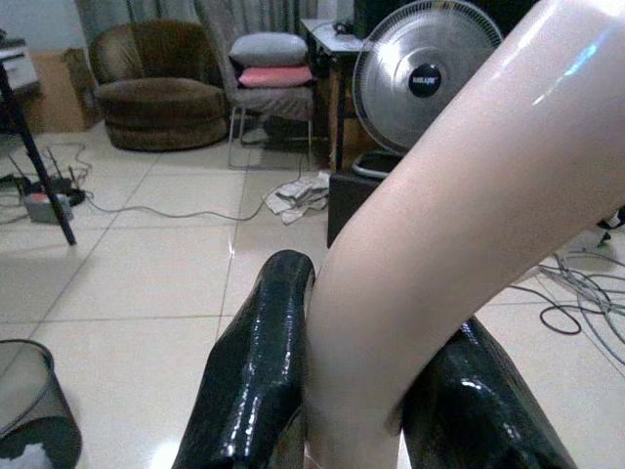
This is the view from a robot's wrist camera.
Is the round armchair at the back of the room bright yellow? No, the round armchair is dark brown.
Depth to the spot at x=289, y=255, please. Approximately 89 mm.
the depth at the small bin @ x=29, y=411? Approximately 680 mm.
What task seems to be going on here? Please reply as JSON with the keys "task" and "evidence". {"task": "unclear", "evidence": "A long, smooth, pale object fills the view between two glossy black gripper-like shapes, but no specific action can be made out."}
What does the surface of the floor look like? It is covered in shiny, pale square tiles with thin lines between them.
